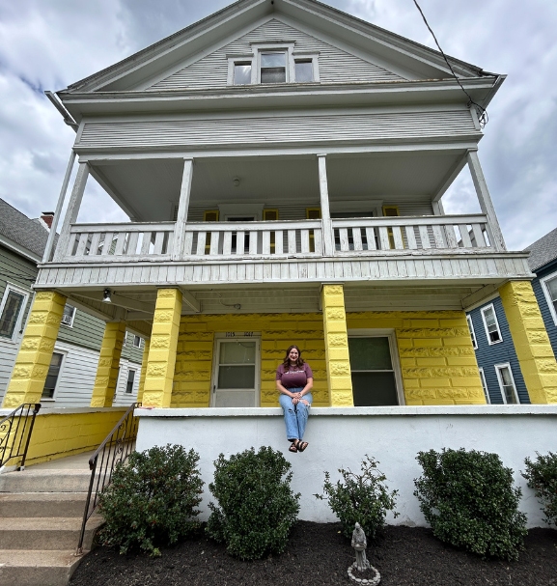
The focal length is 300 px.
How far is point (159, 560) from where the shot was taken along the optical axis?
10.3 ft

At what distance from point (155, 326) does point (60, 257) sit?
2474 millimetres

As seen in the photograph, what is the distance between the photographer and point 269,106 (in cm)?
673

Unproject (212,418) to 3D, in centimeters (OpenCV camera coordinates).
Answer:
(-94, 180, 433)

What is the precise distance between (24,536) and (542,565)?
220 inches

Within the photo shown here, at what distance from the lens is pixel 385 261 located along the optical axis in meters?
5.61

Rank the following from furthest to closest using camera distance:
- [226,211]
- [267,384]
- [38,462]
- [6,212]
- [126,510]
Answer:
[6,212], [226,211], [267,384], [38,462], [126,510]

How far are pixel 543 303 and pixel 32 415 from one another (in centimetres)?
1559

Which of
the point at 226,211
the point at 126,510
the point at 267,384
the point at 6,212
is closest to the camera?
the point at 126,510

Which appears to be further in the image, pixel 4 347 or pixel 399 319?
pixel 4 347

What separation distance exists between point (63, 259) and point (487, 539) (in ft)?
24.9

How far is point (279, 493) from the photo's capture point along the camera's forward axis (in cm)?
338

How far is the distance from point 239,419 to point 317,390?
10.2 ft

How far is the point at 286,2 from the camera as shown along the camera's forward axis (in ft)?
26.3

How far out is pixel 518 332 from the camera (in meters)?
5.20

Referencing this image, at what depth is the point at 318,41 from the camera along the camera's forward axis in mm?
7977

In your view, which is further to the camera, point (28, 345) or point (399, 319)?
point (399, 319)

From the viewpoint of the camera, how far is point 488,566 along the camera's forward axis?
3.04 m

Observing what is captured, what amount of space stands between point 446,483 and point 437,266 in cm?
352

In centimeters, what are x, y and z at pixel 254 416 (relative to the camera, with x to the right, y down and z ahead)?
(-34, 176, 431)

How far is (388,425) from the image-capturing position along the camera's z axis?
4.27m

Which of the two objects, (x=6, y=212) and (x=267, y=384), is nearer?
(x=267, y=384)

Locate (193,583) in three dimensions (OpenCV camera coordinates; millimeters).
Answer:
(-802, 2742, 2848)
